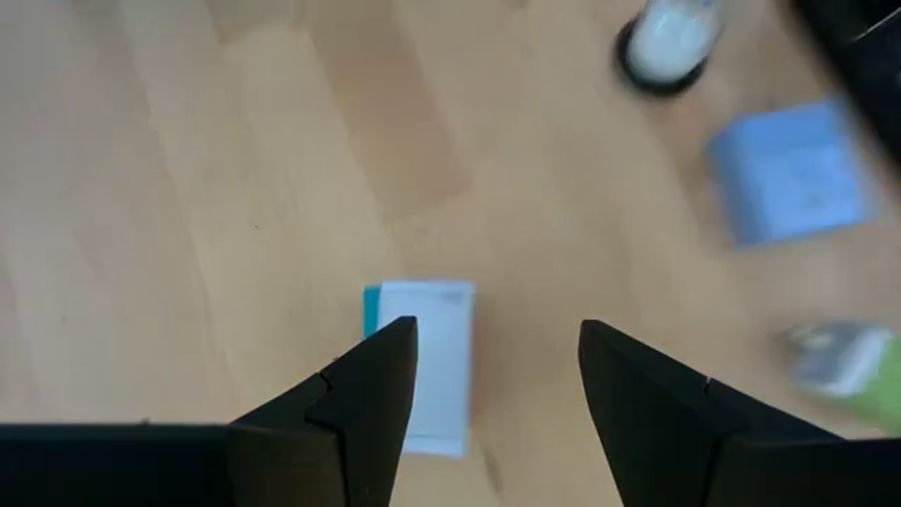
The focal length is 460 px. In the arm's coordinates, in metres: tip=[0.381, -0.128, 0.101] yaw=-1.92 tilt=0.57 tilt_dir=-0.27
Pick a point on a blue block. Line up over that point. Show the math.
Blue block: pixel (783, 157)
Spot straight below the gripper: (490, 348)
Offset right in the image ≈ 0.130 m
Offset up in the image ≈ 0.080 m
Image right, in the arm's axes = (cos(yaw), sin(yaw)) = (cos(-1.92), sin(-1.92)) = (-0.342, -0.940)
Image up, in the arm's axes = (-sin(yaw), cos(yaw)) = (0.940, -0.342)
Move = offset right · image right + offset up · image up = 0.130 · (-0.342, -0.940) + 0.080 · (0.940, -0.342) = (0.031, -0.150) m
Target = tip + move = (0.381, -0.128) + (0.031, -0.150) = (0.412, -0.278) m
Length of the move = √(0.031² + (-0.150)²) = 0.153 m
Already lined up (within 0.02 m)? 0.153 ≥ 0.02, so no
